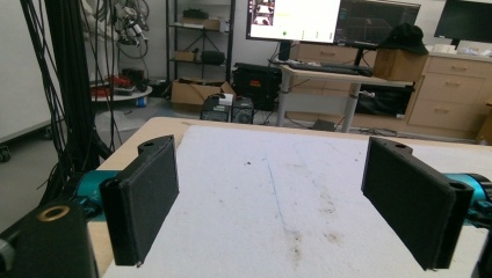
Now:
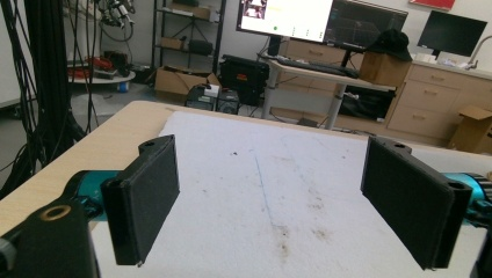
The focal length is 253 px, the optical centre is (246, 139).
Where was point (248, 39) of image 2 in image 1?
[259, 47]
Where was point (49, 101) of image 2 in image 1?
[75, 121]
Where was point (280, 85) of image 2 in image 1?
[293, 88]
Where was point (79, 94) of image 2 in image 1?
[102, 111]
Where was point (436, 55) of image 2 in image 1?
[456, 44]
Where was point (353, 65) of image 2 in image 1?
[366, 63]
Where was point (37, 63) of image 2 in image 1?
[64, 87]
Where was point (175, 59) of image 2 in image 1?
[189, 71]
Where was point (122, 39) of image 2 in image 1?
[138, 57]
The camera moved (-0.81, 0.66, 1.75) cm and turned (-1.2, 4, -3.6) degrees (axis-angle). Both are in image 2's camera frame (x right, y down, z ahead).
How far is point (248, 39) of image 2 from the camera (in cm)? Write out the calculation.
Match in image 1: (259, 47)
Lens distortion: small
Corrected for the turn = (259, 47) rotated by (1.2, -4, 3.6) degrees = (247, 42)
Disparity in y = 42 − 39 = 3 px, too small to triangulate
Depth by eye ≈ 295.3 cm
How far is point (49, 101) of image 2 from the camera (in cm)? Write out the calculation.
Match in image 1: (75, 121)
Lens distortion: small
Corrected for the turn = (75, 121) rotated by (1.2, -4, 3.6) degrees = (49, 103)
Disparity in y = 103 − 101 = 2 px, too small to triangulate
Depth by eye ≈ 96.5 cm
